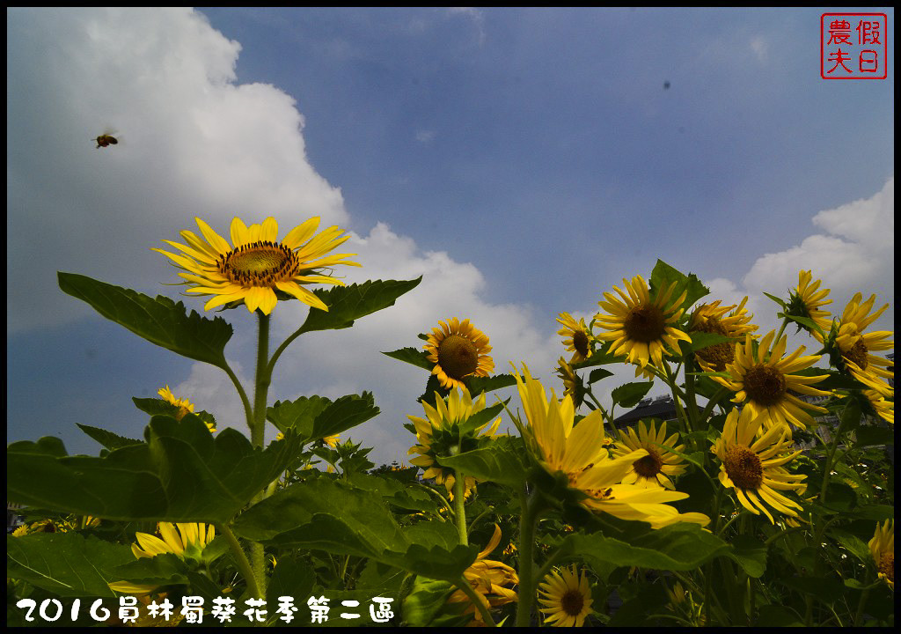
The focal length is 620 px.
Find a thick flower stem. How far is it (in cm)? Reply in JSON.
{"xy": [527, 557], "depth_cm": 35.3}
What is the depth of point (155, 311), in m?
0.447
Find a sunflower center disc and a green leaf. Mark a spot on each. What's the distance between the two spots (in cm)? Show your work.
Sunflower center disc: at (258, 263), depth ≈ 54.6 cm
Green leaf: at (150, 475), depth ≈ 33.8 cm
Gap in the image plane ≈ 13.2 cm
Depth gap = 54.6 − 33.8 = 20.8 cm
Total distance = √(gap in the image plane² + depth gap²) = √(13.2² + 20.8²) = 24.6 cm
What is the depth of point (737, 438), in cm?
62.8
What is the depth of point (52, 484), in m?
0.322
